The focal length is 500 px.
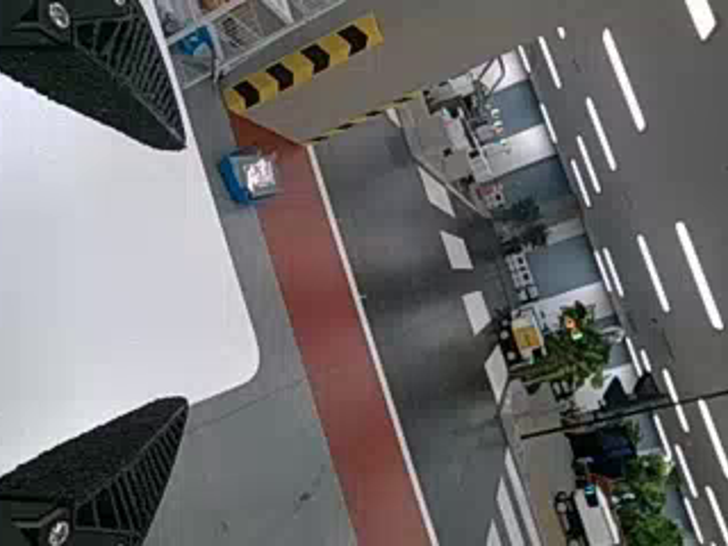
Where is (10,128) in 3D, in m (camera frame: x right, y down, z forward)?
(-0.249, -0.102, 0.354)

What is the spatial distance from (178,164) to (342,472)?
198.2 centimetres

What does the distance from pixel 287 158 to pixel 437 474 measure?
2.301 metres

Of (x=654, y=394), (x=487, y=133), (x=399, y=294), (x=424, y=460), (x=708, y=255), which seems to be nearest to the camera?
(x=424, y=460)

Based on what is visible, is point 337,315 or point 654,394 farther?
point 654,394

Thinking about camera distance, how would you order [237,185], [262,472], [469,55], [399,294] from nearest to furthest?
[262,472] → [237,185] → [469,55] → [399,294]

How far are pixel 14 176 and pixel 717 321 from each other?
21.560 feet

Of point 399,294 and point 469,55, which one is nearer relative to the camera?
point 469,55

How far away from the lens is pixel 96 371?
351mm

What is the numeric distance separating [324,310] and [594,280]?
9.086m

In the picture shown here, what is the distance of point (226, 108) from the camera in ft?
7.751

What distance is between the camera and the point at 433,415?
12.126ft

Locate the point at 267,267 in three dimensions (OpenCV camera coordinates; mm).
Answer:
(-431, -26, 2232)

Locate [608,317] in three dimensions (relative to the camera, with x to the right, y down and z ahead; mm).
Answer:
(5119, 928, 10122)

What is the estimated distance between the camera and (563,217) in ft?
33.190

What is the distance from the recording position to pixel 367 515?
90.61 inches

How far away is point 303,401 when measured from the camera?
2121 mm

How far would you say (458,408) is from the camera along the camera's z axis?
4.452 metres

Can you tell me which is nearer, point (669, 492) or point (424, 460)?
point (424, 460)

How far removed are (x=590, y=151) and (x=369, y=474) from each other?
778.4cm

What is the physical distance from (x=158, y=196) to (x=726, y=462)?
29.647ft

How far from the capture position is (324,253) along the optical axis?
2851 mm

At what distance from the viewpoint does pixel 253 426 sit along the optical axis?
5.815 feet
